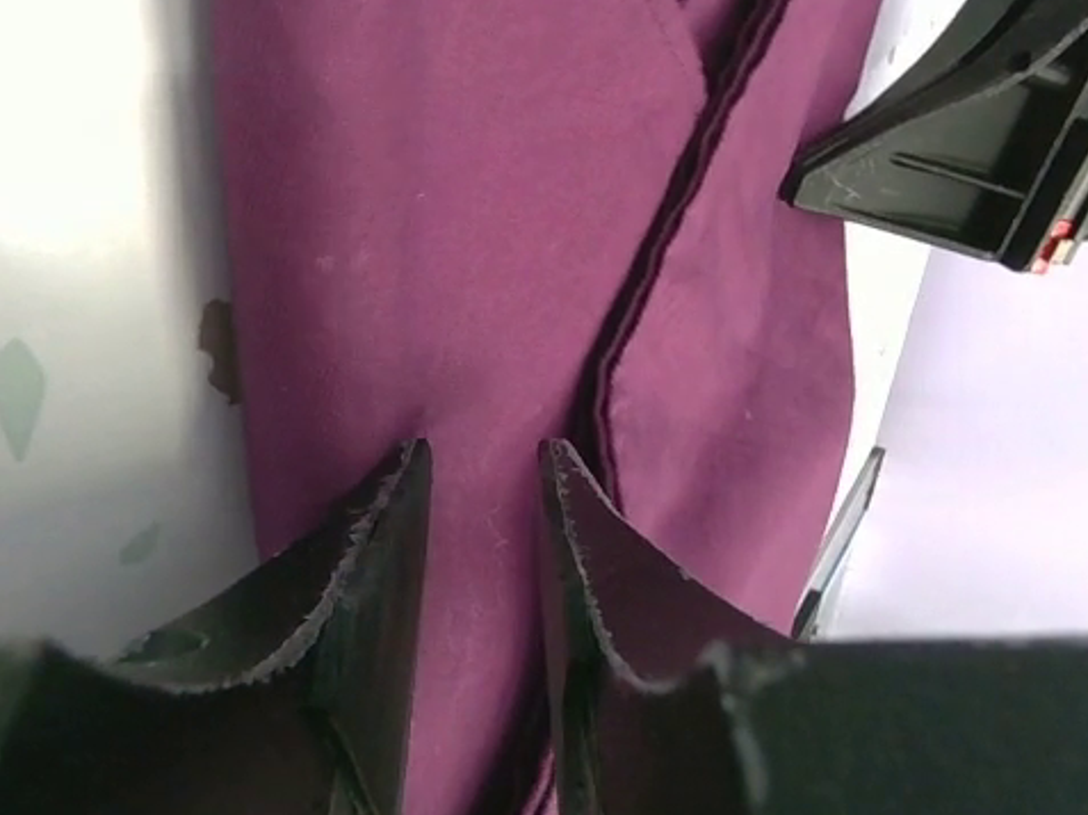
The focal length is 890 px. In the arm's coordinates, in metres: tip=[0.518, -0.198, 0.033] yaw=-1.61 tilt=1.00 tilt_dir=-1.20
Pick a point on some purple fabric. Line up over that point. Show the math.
Purple fabric: at (477, 19)
Where the gripper would land: (442, 427)
Offset right in the picture ~ 0.011 m
Offset up in the picture ~ 0.066 m
Picture right, in the arm's axes = (cos(yaw), sin(yaw)) = (cos(-1.61), sin(-1.61)) = (-0.039, -0.999)
Picture up, in the arm's axes = (-sin(yaw), cos(yaw)) = (0.999, -0.039)
Move = offset right * picture right + offset up * picture up = 0.011 * (-0.039, -0.999) + 0.066 * (0.999, -0.039) = (0.066, -0.014) m
Goal = tip + move = (0.518, -0.198) + (0.066, -0.014) = (0.584, -0.212) m
Distance to move = sqrt(0.066**2 + (-0.014)**2) = 0.067 m
Lined up to begin with (within 0.02 m)? 0.067 >= 0.02, so no
